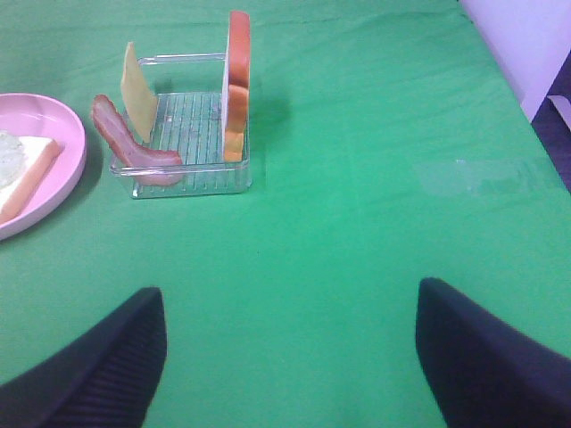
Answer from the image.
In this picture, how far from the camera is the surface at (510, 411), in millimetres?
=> 77 mm
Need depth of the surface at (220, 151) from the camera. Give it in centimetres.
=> 50.5 cm
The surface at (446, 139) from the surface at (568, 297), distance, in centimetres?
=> 20.8 cm
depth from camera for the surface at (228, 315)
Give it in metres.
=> 0.379 m
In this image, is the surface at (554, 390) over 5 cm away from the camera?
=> yes
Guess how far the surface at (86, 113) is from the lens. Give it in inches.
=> 21.6 in
